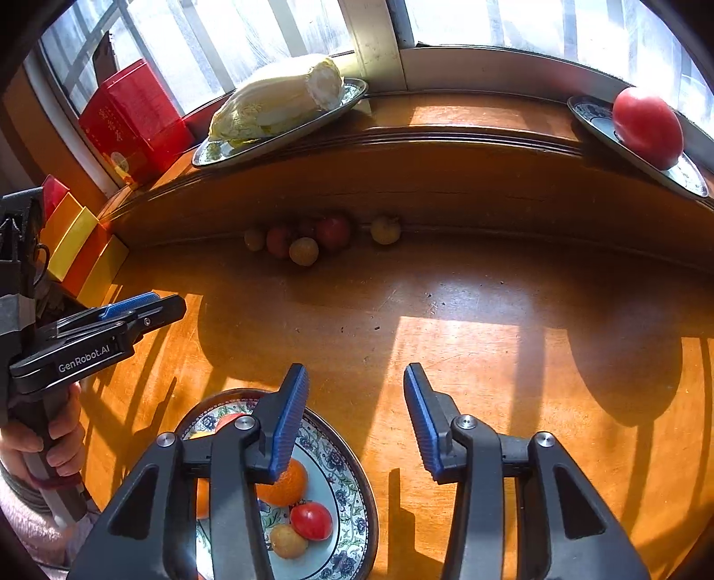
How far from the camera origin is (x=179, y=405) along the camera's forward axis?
0.204 m

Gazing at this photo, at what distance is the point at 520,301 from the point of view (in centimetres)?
17.9

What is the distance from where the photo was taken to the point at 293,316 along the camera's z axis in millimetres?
222

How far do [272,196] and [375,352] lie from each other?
17.2 centimetres

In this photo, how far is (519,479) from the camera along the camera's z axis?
6.3 centimetres

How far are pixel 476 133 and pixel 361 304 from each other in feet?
0.507

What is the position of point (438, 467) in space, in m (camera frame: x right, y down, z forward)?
(0.023, 0.048, 0.065)

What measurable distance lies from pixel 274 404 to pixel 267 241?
7.57 inches

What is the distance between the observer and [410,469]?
14.3cm

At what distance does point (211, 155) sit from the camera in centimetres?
21.0

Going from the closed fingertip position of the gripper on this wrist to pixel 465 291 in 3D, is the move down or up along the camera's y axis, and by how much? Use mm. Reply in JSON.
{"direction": "up", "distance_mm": 42}

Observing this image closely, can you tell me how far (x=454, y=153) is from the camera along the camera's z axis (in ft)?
0.533

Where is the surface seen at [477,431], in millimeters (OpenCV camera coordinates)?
(37, 41, 73)

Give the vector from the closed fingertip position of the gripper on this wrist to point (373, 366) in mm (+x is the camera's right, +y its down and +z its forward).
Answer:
(10, 9, 55)

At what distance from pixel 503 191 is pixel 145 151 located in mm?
436

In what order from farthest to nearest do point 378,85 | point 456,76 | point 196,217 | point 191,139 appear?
point 191,139, point 196,217, point 378,85, point 456,76

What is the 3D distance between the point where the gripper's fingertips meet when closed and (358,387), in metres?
0.055

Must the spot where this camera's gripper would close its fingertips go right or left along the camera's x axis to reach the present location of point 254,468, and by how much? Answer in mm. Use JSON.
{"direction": "left", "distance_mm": 29}

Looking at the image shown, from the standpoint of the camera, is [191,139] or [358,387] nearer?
[358,387]

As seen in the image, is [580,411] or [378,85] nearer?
[580,411]

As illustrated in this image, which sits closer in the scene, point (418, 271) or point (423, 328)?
point (423, 328)

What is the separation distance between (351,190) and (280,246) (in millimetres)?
82

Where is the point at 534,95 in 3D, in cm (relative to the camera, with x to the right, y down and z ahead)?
(16.9, -19.5, 16.6)

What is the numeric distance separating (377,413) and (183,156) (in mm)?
415

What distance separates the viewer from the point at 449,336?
0.182 metres

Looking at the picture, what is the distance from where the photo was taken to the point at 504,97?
17.4cm

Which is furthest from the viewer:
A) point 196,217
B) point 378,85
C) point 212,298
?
point 196,217
